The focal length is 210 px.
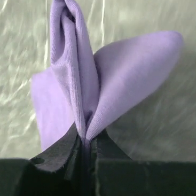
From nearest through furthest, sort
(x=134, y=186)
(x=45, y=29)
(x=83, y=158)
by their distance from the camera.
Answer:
(x=134, y=186) → (x=83, y=158) → (x=45, y=29)

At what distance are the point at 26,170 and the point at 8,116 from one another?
1.224ft

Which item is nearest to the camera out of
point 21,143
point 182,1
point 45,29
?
point 182,1

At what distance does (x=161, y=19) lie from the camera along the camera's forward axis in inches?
8.25

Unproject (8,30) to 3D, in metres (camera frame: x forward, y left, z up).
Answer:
(0.356, 0.154, 0.116)

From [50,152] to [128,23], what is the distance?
0.611 feet

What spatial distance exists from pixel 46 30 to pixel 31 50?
0.144 ft

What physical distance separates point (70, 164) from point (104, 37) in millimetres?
201

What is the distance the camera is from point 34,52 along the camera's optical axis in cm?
32.2

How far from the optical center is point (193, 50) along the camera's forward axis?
19.6 cm

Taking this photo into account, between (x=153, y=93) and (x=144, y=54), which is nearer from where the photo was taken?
(x=144, y=54)

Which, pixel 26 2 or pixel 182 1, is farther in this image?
pixel 26 2

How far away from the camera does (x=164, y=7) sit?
207mm

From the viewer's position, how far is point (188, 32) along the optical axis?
0.646 feet

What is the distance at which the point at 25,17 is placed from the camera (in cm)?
32.8

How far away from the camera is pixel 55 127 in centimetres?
29.5

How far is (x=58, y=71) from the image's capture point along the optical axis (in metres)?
0.117

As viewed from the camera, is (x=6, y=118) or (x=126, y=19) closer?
(x=126, y=19)

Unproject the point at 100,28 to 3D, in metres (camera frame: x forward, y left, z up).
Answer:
(0.251, -0.003, 0.084)

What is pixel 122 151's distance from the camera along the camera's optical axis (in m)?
0.087

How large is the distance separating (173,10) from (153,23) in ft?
0.072

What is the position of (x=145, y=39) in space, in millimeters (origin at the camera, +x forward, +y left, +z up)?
(136, -31, 38)

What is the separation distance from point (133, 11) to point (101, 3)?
0.148 ft
